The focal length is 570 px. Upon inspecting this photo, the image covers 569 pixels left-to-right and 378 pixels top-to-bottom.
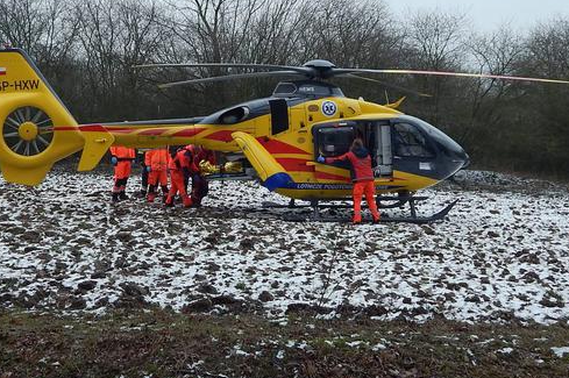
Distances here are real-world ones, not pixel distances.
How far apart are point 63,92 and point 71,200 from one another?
17.9 m

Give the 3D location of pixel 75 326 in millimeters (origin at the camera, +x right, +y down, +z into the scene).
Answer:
(-2221, 1455, 6070)

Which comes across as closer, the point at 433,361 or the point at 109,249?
the point at 433,361

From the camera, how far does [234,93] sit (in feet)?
93.5

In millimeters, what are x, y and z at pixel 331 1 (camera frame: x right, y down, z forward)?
(2427, -9776, 29711)

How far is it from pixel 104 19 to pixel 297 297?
28653mm

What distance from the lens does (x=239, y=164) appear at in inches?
537

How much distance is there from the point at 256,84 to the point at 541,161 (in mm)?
18442

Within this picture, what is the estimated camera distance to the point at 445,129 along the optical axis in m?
34.9

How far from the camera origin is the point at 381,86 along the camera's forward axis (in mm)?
30378

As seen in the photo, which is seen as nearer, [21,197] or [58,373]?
[58,373]

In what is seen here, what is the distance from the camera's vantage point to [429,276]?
8.37m

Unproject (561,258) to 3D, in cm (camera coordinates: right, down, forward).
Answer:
(460, 115, 977)

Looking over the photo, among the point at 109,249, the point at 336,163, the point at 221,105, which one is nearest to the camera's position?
the point at 109,249

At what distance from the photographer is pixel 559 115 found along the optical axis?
3237 centimetres

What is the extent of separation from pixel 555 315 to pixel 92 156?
942 centimetres

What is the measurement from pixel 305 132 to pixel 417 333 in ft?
22.7

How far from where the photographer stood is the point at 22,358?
527cm

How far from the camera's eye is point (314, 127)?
12614 millimetres

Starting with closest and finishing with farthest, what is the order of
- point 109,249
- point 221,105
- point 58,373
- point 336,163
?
point 58,373
point 109,249
point 336,163
point 221,105

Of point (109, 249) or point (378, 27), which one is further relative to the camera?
point (378, 27)

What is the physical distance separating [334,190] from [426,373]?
749 centimetres

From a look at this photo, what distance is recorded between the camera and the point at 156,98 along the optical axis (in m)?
29.9
